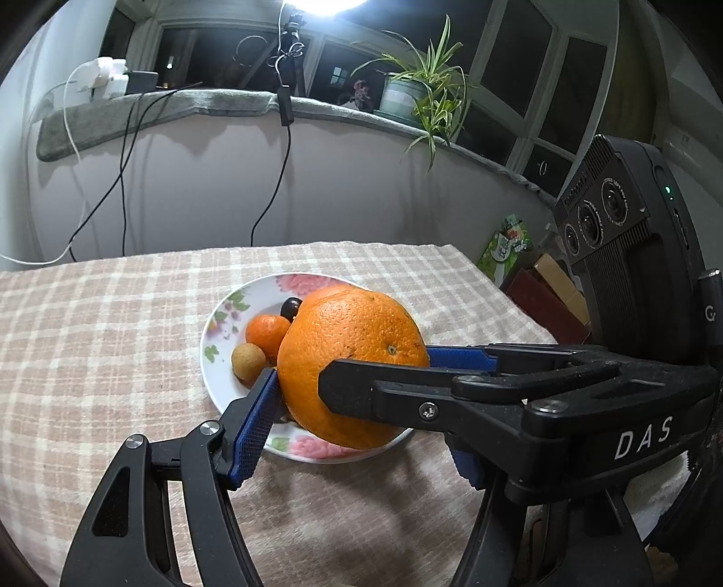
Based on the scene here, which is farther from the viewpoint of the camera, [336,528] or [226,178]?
[226,178]

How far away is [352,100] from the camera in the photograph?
0.947 m

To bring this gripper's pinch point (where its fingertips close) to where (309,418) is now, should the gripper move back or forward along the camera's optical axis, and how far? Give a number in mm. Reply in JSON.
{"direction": "back", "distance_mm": 30}

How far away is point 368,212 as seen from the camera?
1.858 feet

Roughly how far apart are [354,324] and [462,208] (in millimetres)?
683

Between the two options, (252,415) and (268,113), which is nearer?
(252,415)

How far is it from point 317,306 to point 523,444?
0.089 meters

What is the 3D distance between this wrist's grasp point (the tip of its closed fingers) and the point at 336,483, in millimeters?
86

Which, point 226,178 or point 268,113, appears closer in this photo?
point 268,113

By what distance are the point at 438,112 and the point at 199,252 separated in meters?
0.413

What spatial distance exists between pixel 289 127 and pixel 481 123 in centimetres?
150.3

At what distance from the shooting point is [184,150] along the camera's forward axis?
0.324 meters

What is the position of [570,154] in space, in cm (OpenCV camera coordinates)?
(137.3, -93.6, 118.8)

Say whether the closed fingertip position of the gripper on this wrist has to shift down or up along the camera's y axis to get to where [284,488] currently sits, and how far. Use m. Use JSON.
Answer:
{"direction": "down", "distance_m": 0.080}

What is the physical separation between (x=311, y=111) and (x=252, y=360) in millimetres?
397

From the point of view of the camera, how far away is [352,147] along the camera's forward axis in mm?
449

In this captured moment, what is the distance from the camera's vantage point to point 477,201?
0.673 metres

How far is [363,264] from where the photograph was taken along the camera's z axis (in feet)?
1.223

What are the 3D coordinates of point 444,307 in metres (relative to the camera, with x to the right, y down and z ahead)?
(0.115, 0.009, 0.348)

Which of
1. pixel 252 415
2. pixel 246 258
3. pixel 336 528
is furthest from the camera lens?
pixel 246 258

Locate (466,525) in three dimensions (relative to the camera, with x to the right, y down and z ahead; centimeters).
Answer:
(7.9, 16.1, 13.8)

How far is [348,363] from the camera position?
83mm

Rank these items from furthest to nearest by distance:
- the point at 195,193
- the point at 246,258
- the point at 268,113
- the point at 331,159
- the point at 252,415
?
1. the point at 331,159
2. the point at 195,193
3. the point at 268,113
4. the point at 246,258
5. the point at 252,415

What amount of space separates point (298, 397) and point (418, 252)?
39.7cm

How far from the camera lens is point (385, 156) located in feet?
1.601

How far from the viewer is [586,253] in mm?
100

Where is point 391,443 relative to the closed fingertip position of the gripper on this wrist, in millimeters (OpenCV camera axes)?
(21, 51, 20)
